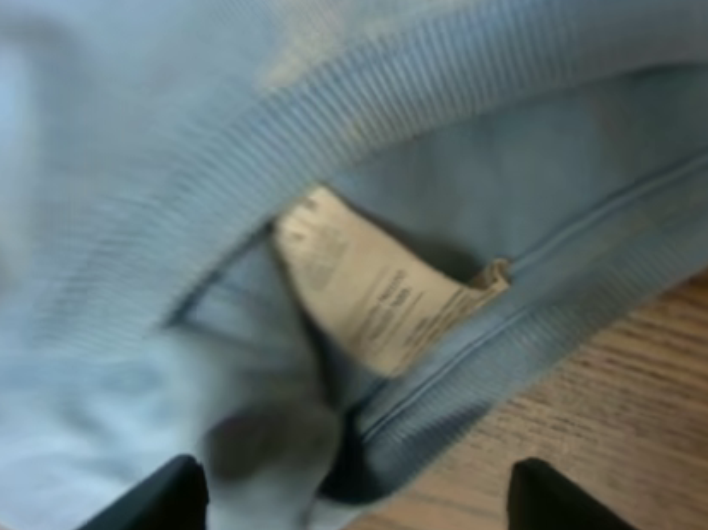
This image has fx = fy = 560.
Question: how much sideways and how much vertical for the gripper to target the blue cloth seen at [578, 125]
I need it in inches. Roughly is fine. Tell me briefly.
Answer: Just 2 inches right and 2 inches up.

